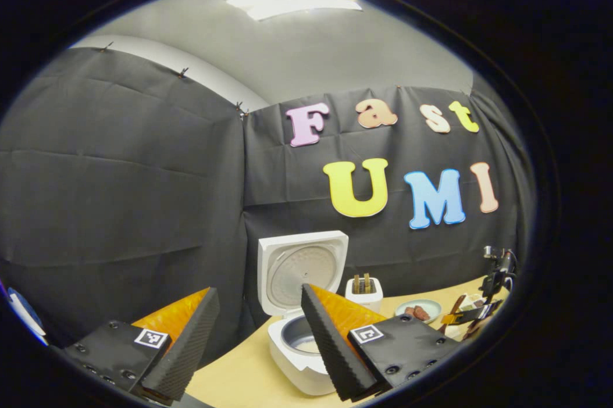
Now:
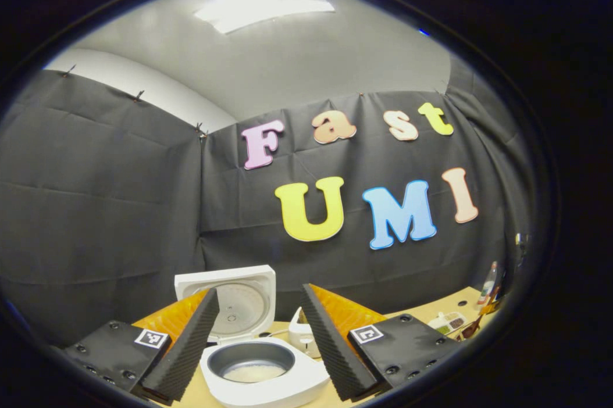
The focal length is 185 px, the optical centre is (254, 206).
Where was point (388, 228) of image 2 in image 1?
[426, 209]
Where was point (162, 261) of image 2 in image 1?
[206, 235]
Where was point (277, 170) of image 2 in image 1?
[323, 149]
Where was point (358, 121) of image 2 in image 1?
[398, 111]
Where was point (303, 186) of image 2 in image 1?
[351, 165]
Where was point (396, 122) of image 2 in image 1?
[431, 115]
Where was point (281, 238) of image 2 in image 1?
[328, 212]
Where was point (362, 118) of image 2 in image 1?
[401, 108]
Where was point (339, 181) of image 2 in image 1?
[384, 162]
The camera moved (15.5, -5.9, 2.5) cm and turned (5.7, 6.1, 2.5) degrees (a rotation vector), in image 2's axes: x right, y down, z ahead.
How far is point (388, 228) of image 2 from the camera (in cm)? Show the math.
In image 1: (426, 209)
Lens distortion: too large to triangulate
Depth ≈ 66.2 cm
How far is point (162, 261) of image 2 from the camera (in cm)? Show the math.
In image 1: (206, 235)
Lens distortion: too large to triangulate
Depth ≈ 86.7 cm
